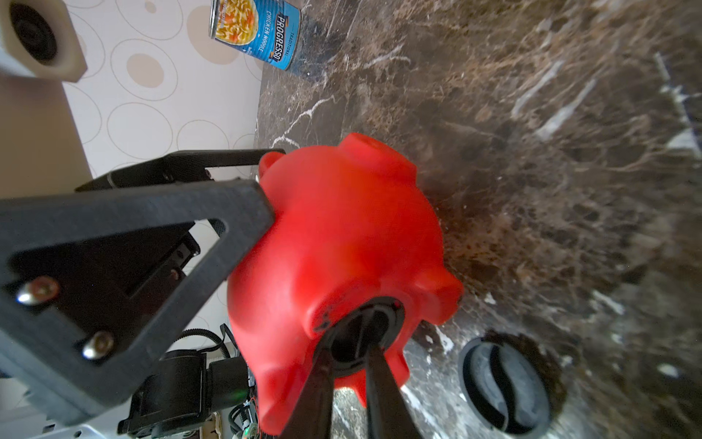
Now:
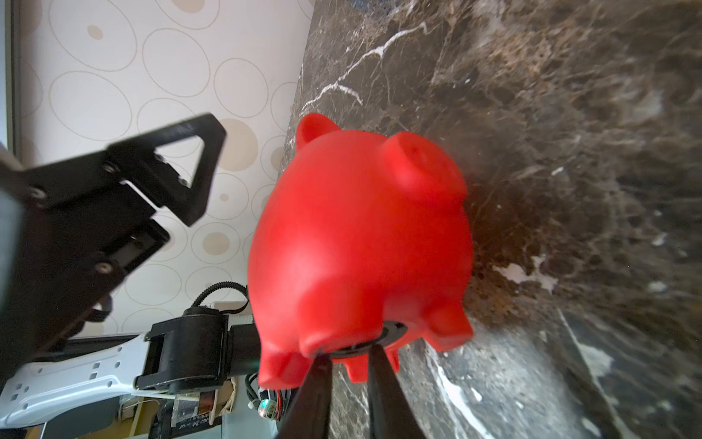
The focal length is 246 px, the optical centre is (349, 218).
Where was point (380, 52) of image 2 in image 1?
[309, 113]
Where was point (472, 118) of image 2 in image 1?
hidden
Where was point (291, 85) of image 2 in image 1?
[249, 136]
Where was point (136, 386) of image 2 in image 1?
[120, 432]
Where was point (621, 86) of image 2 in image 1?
[419, 141]
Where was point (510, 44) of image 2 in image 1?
[375, 114]
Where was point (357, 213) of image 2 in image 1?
moved
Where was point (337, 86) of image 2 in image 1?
[284, 138]
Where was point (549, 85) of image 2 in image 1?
[393, 140]
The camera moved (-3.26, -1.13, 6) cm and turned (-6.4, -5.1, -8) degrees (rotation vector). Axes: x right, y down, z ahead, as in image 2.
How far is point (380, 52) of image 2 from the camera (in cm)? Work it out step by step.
Same point in image 1: (309, 113)
Lens distortion: small, but non-square pixels can throw off triangulation
Estimated depth: about 23.7 cm
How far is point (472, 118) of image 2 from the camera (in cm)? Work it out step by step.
Same point in image 1: hidden, so can't triangulate
Estimated depth: about 14.1 cm
